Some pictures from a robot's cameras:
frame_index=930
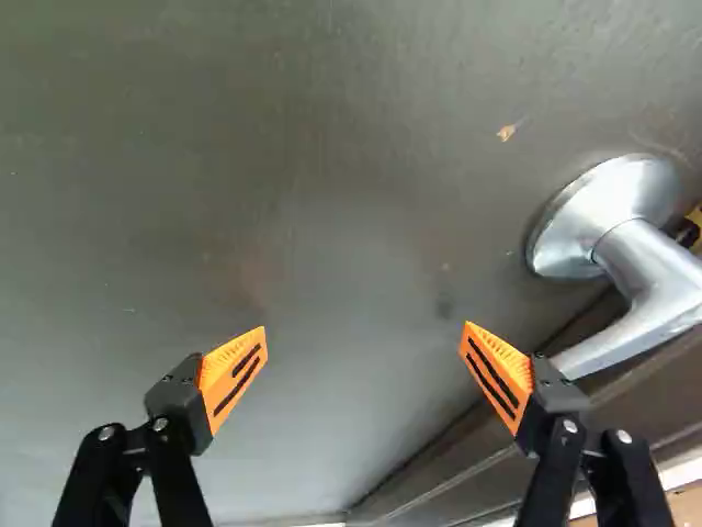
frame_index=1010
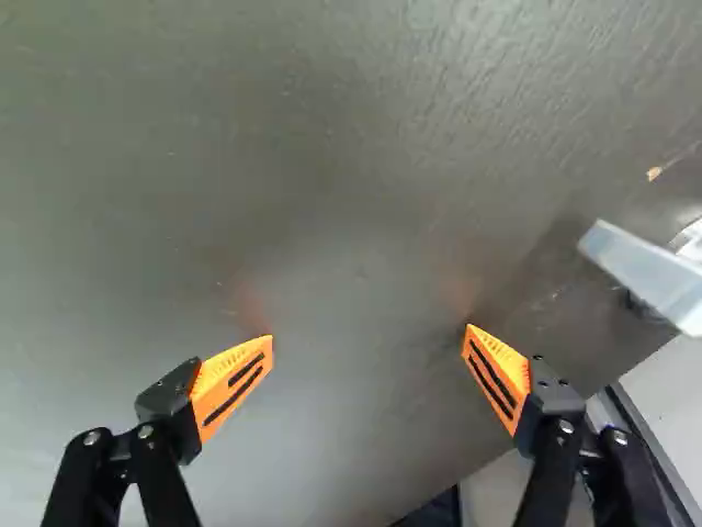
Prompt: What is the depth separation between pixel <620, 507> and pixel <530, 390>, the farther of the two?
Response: Around 3.6 cm

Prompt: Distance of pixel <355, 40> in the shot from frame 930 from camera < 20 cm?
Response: Yep

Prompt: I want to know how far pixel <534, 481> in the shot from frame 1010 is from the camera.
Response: Around 8.6 cm

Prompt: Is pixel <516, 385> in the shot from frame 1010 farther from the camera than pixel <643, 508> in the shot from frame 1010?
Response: Yep

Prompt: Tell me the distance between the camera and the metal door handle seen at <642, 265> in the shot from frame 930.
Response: Around 12.4 cm

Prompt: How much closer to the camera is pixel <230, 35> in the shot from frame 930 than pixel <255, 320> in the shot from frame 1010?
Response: 9.9 cm

